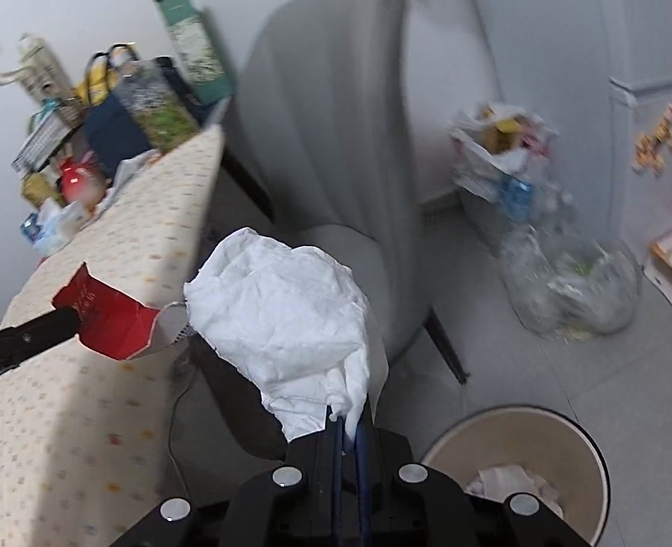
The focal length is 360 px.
depth of the white tissue at 283,313:
114mm.
depth of the spot at 445,352:
738mm.
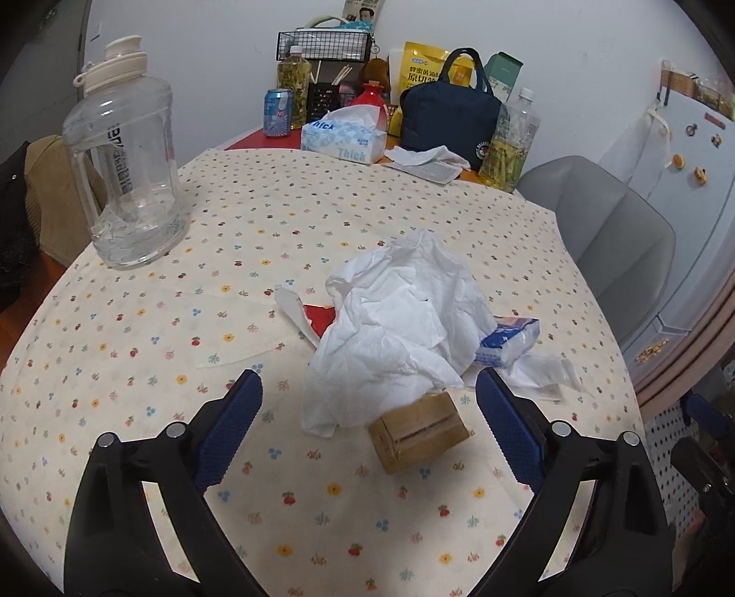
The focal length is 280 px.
depth of the navy bag at 448,120:
497mm.
depth of the flowered tablecloth at 207,276:
221mm.
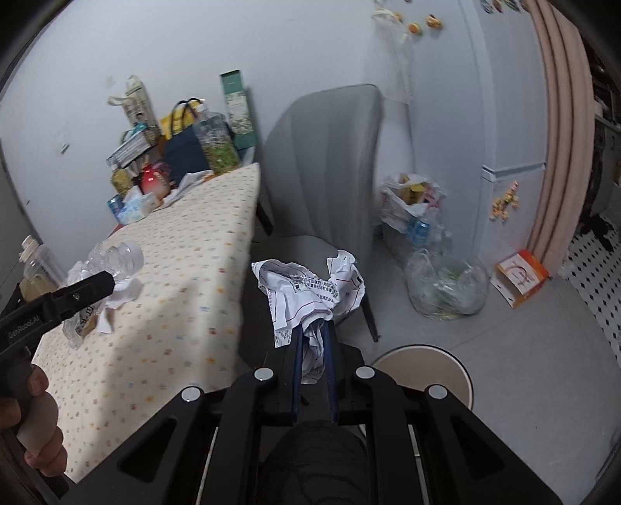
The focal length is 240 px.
depth of the crumpled printed paper at 311,288:
127mm.
depth of the grey chair at 330,155:
582mm.
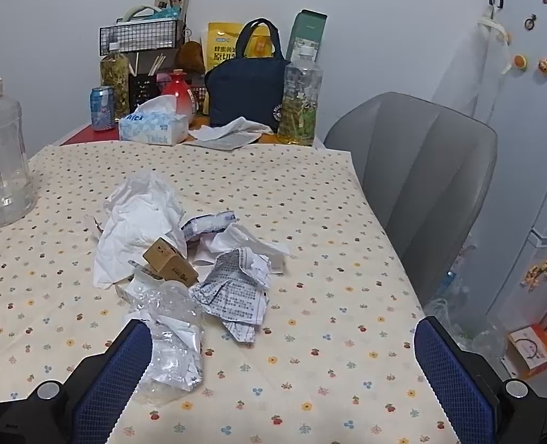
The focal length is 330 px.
depth of the navy bag at 246,94:
757mm.
depth of the printed crumpled sheet at 235,302:
263mm.
